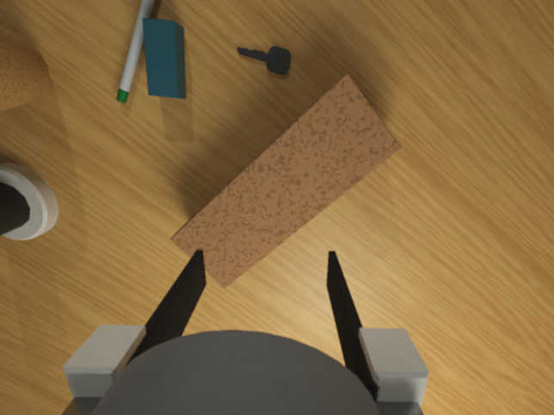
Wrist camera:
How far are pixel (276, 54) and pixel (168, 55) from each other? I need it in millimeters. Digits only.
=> 100
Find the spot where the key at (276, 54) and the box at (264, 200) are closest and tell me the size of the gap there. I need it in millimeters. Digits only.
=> 38
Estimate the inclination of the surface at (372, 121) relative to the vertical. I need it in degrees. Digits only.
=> 90
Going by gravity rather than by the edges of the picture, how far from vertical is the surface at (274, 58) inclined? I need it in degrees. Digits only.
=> 90
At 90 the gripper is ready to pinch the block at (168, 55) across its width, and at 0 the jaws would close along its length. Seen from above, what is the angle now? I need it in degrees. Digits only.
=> 85
